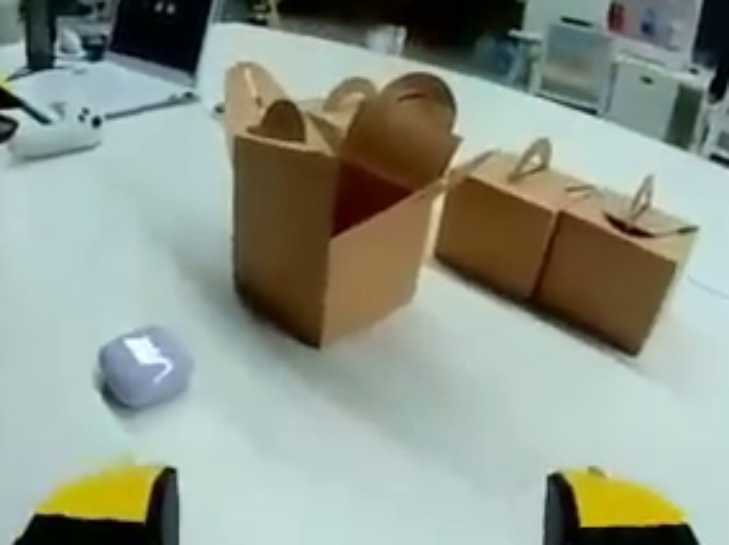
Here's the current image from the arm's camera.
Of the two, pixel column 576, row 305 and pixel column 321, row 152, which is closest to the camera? pixel column 321, row 152
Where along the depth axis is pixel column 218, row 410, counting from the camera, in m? about 0.287 m
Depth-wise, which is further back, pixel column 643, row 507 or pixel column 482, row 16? pixel column 482, row 16
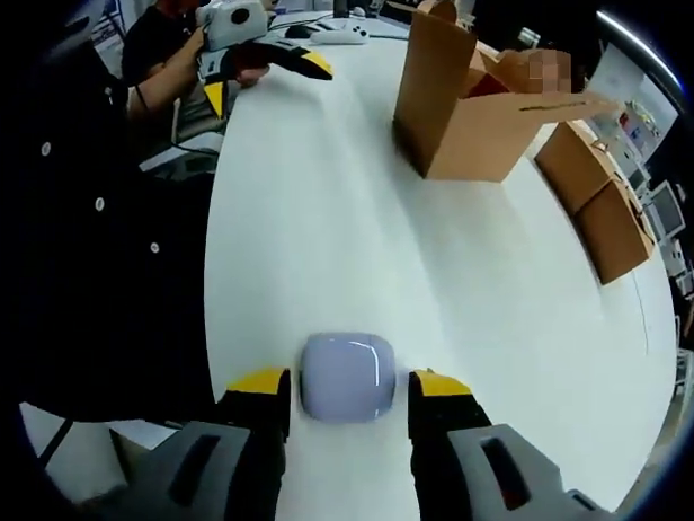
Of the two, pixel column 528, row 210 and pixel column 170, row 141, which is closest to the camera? pixel column 528, row 210
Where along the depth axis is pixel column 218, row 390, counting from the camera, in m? about 0.116 m
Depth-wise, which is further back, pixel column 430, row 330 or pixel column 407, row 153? pixel column 407, row 153
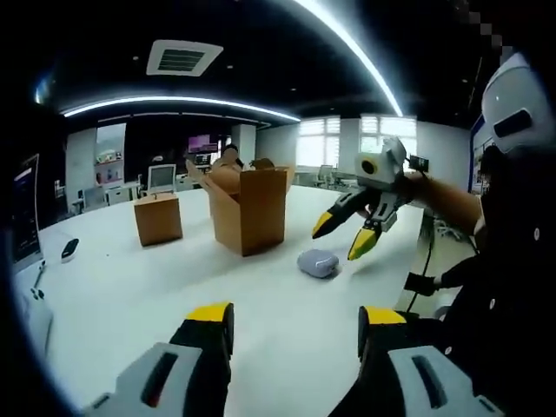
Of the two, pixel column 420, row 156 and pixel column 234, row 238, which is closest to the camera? pixel column 234, row 238
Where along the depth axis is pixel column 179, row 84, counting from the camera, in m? about 2.192 m
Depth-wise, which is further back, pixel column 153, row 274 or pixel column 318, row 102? pixel column 318, row 102
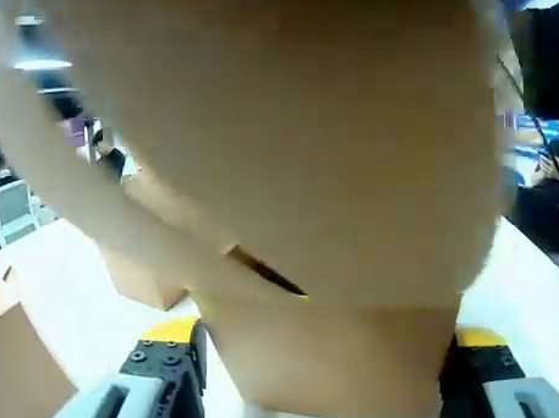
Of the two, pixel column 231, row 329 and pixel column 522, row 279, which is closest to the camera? pixel column 231, row 329
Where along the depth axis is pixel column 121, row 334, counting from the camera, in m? about 0.173 m
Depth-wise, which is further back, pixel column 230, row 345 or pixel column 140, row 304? pixel column 140, row 304
